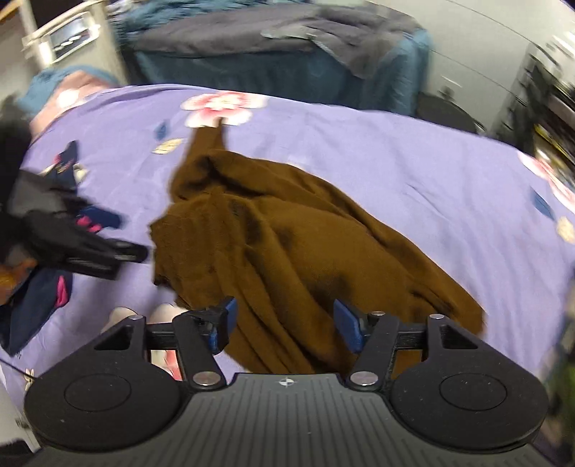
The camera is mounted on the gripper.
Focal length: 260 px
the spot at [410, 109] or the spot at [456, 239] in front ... the spot at [456, 239]
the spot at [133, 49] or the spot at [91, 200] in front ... the spot at [91, 200]
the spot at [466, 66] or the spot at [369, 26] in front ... the spot at [369, 26]
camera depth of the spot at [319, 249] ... 8 in
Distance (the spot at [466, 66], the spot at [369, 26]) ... 25 in
